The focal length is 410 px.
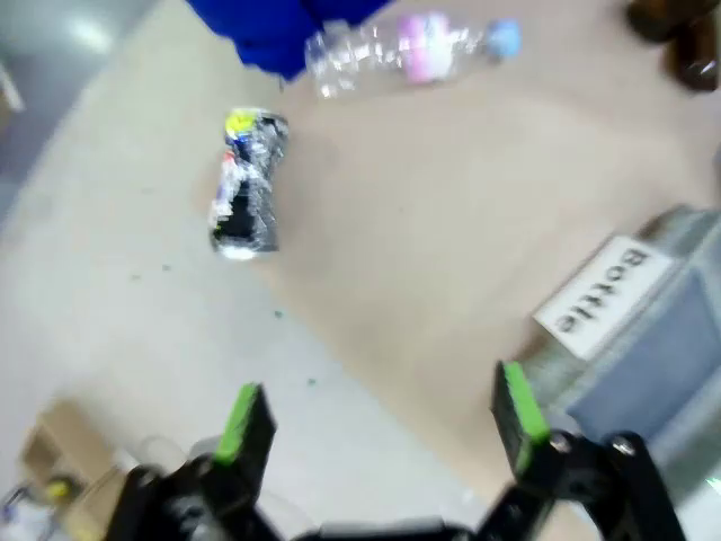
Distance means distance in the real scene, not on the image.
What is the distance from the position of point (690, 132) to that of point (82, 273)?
1.752 m

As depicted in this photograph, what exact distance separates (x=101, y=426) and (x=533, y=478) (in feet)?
6.052

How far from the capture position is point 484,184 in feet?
1.072

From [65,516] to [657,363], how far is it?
219.1 centimetres

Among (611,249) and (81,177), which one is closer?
(611,249)

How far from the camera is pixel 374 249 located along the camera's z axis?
34.0 cm

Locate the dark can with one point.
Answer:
(251, 179)

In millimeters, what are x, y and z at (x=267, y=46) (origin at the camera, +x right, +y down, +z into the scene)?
(-88, -216, 335)

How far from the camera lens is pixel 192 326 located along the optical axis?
1.312 meters

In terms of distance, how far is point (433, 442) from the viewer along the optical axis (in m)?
0.356

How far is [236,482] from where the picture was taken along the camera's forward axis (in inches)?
3.79

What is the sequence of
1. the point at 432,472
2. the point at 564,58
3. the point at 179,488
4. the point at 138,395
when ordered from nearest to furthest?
the point at 179,488 < the point at 564,58 < the point at 432,472 < the point at 138,395

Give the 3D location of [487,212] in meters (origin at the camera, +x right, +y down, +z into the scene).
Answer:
(0.106, -0.054, 0.329)

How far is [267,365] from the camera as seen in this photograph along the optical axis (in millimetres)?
1306

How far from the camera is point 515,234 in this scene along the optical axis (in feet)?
1.080

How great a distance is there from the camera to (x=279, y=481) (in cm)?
120.8

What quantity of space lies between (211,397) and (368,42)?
4.371 ft

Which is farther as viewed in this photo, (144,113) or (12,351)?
(12,351)
